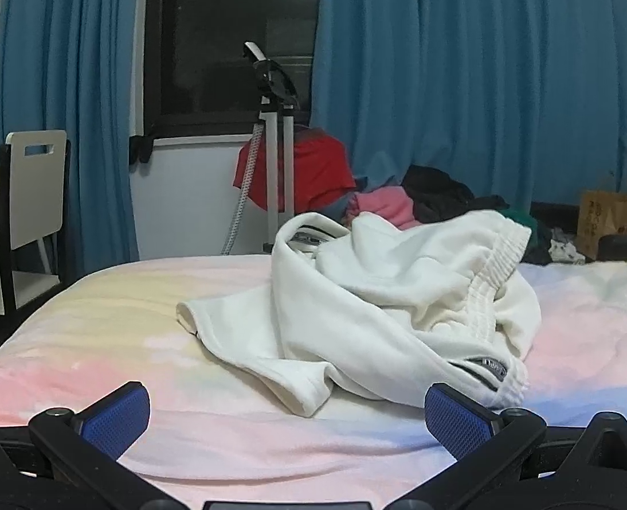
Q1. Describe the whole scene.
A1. A crumpled white garment lies on a bed with a soft pastel multicoloured cover, and the black and blue gripper fingers reach in from the bottom. Behind the bed are a pile of clothes, an upright stand with a hose, a dark window and blue curtains. A pale chair stands at the left.

Q2. Quick one: depth of the pastel bedsheet at x=113, y=343?
A2. 0.46 metres

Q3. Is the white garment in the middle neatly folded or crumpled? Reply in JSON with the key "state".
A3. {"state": "crumpled"}

Q4. Does the camera see the spot at x=179, y=248 from a shorter distance than the spot at x=501, y=357? (yes/no)
A4. No

Q5. Tell me if the spot at x=6, y=61 is farther away than the spot at x=54, y=178. (yes/no)
A5. Yes

Q6. With the spot at x=275, y=351 as zero, what's the depth of the chair at x=32, y=211?
A6. 0.74 metres

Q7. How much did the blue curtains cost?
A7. The photo can't show what the curtains cost, so I can't tell.

